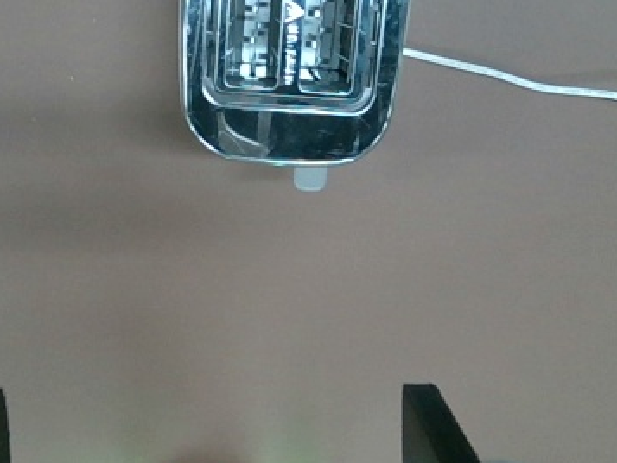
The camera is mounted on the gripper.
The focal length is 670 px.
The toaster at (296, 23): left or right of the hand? right
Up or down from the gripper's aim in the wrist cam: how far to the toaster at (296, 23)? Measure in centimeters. up 11.5 cm
